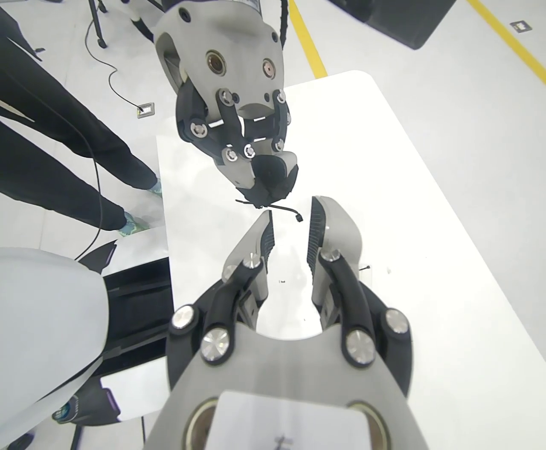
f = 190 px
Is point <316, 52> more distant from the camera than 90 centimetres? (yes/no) Yes.
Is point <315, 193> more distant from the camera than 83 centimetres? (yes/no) No.
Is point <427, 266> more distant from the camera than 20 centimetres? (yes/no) Yes.
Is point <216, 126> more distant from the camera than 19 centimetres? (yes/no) No.
